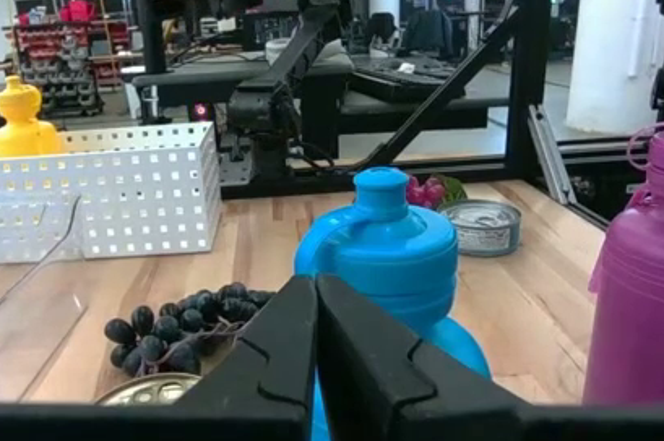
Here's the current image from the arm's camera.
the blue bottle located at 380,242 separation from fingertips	2.8 in.
